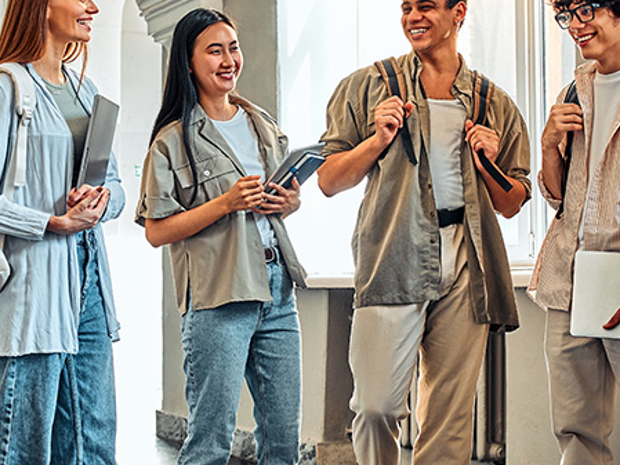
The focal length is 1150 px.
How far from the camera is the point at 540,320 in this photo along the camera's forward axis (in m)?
4.20

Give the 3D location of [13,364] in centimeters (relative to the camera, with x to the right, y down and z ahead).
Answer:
(-71, 32, 282)

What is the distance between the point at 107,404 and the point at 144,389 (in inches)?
254

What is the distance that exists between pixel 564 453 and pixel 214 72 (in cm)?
139

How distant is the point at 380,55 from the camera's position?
19.6 feet

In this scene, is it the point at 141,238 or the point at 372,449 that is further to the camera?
the point at 141,238

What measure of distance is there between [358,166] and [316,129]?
278 cm

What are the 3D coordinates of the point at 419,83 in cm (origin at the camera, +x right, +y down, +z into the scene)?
(32, -44, 338)

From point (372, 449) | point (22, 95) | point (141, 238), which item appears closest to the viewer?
point (22, 95)

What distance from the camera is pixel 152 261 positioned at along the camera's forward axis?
9646mm

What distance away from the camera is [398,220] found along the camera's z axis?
3.26 metres

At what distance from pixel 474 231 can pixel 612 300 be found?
0.54 meters

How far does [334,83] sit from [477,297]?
2.92 m

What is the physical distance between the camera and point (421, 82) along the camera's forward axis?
3400 mm

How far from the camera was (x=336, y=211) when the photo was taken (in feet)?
19.9

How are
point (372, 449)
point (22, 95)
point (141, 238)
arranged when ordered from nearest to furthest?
point (22, 95) → point (372, 449) → point (141, 238)

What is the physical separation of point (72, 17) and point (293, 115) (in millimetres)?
3103

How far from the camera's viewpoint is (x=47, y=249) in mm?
2892

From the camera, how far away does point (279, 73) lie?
5.93 meters

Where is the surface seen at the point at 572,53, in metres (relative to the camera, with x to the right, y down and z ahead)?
(1.00, -0.68, 4.35)

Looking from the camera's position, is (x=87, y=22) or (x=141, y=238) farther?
(x=141, y=238)

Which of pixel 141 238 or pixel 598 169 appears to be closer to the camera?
pixel 598 169

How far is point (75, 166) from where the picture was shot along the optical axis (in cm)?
300
